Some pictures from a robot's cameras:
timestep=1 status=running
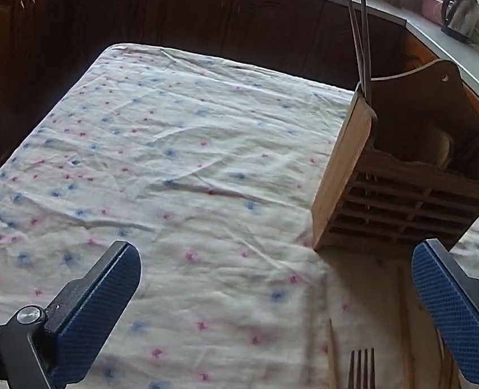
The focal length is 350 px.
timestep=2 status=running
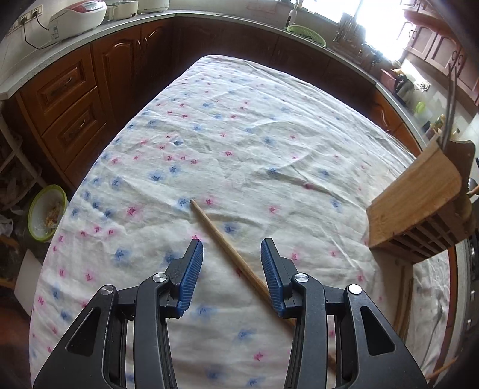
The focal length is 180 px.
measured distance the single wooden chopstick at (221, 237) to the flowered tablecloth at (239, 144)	4.1 in
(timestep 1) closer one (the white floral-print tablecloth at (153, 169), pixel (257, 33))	the white floral-print tablecloth at (153, 169)
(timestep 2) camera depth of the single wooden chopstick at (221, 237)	5.5 in
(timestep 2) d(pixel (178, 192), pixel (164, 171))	1.1 in
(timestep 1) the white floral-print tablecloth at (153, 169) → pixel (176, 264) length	4.4 in
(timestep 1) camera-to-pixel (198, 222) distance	12.2 in
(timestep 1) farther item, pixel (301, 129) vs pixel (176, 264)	pixel (301, 129)
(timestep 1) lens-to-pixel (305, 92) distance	20.8 in
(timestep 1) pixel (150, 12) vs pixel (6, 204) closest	pixel (6, 204)
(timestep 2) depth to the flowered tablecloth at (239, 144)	7.7 in
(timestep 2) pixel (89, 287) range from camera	3.8 in
